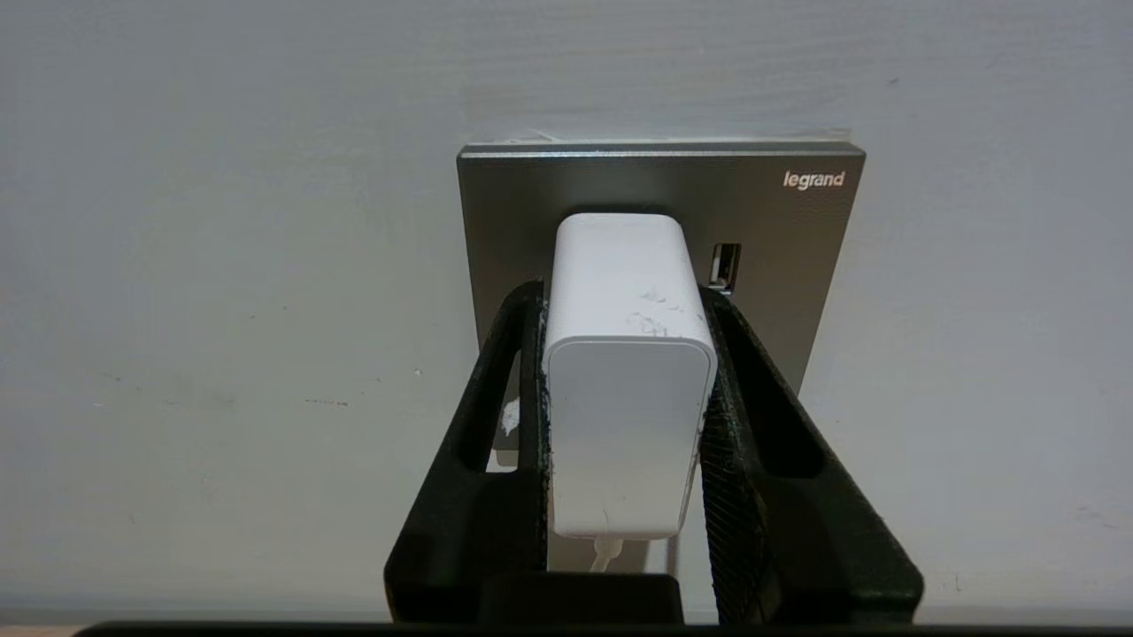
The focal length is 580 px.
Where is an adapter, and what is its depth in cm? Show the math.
Position in the image: (626, 372)
Endpoints: (546, 385), (712, 385)
Apparent span = 712 - 546 = 166 px
Physical span ≈ 2.9 cm
Distance from the camera = focal length × physical span / apparent span = 580 × 2.9 / 166 = 10.1 cm
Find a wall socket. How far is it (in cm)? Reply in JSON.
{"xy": [779, 231], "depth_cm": 13.9}
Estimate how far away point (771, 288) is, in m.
0.147
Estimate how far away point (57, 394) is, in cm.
18.1
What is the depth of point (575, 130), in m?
0.137
